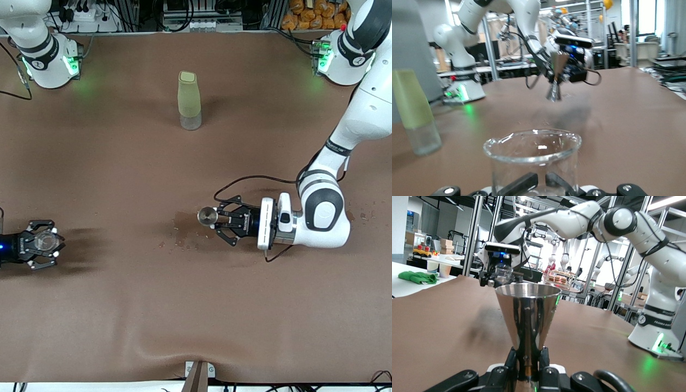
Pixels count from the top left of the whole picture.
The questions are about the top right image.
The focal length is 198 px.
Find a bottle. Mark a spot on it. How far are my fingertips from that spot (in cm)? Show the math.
Where the fingertips would meet: at (543, 174), depth ~ 16.4 cm
Bottle: at (414, 111), depth ~ 51.1 cm
Ahead = object depth - fingertip depth = 51.1 - 16.4 = 34.7 cm
Right of the fingertips ~ -36.0 cm
Down from the fingertips ~ -3.6 cm
Total distance = sqrt(ahead**2 + right**2 + down**2) = sqrt(34.7**2 + (-36.0)**2 + (-3.6)**2) = 50.1 cm
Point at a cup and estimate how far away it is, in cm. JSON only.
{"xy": [532, 168], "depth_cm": 9.0}
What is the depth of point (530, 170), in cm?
9.0
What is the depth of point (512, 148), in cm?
12.6
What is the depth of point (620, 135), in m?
0.52
